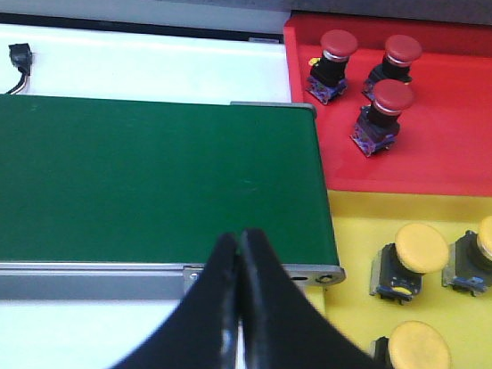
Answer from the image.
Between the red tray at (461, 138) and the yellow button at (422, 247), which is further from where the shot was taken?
the red tray
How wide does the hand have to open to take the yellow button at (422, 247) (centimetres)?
3.6 centimetres
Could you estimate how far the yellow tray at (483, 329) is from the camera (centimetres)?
35.6 centimetres
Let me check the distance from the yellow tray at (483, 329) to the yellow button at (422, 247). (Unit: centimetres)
11.1 centimetres
